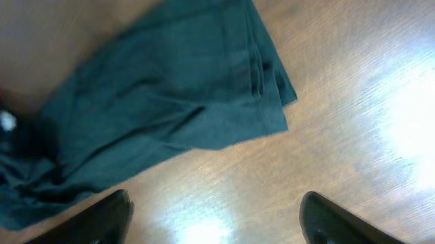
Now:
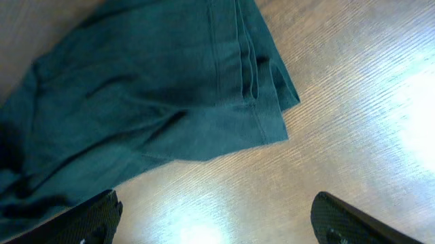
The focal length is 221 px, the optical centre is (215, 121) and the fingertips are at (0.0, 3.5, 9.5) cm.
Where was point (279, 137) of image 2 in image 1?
[280, 128]
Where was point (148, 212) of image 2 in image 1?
[166, 198]
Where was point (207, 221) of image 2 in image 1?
[218, 205]
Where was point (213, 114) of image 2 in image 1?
[226, 109]
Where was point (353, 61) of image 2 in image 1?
[339, 65]
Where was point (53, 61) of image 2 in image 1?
[91, 66]
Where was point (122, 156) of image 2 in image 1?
[147, 146]
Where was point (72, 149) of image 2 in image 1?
[102, 141]
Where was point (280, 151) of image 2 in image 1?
[281, 141]
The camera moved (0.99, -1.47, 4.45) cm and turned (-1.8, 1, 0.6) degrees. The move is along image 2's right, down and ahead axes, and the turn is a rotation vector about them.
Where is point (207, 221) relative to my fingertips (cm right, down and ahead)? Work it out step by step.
Same point in image 1: (218, 205)
Lens distortion: small
Without the rotation = (218, 205) rotated by (1.8, -1, -0.6) degrees = (215, 197)
Parallax in y = 197 - 221 = -24 px
Pixels from centre = 197 - 121 = 76 px
Depth = (focal length · move down - pixels from centre · move ahead) / parallax = (221 · (-1.47) - 76 · 4.45) / (-24) = (-324.87 - 338.2) / (-24) = -663.07 / (-24) = 27.6 cm
Right of the camera = (x - centre x) · depth / focal length = (207 - 215) · 27.6 / 221 = -1.0 cm
Down from the camera = (y - centre y) · depth / focal length = (221 - 121) · 27.6 / 221 = 12.5 cm
Offset = (right, down, depth) - fingertips = (-1.0, 12.5, 27.6) - (0.0, 3.5, 9.5) = (-1.0, 9.0, 18.1) cm
Is that point where the fingertips would close? no
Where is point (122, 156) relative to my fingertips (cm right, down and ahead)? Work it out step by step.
Same point in image 1: (147, 146)
Lens distortion: small
Without the rotation = (147, 146) rotated by (1.8, -1, -0.6) degrees = (143, 140)
Parallax in x = 143 - 122 = 21 px
Pixels from centre = 143 - 215 = -72 px
Depth = (focal length · move right - pixels from centre · move ahead) / parallax = (221 · 0.99 - (-72) · 4.45) / 21 = (218.79 - (-320.4)) / 21 = 539.19 / 21 = 25.7 cm
Right of the camera = (x - centre x) · depth / focal length = (122 - 215) · 25.7 / 221 = -10.8 cm
Down from the camera = (y - centre y) · depth / focal length = (156 - 121) · 25.7 / 221 = 4.1 cm
Offset = (right, down, depth) - fingertips = (-10.8, 4.1, 25.7) - (0.0, 3.5, 9.5) = (-10.8, 0.6, 16.2) cm
Is that point where the fingertips would close? no
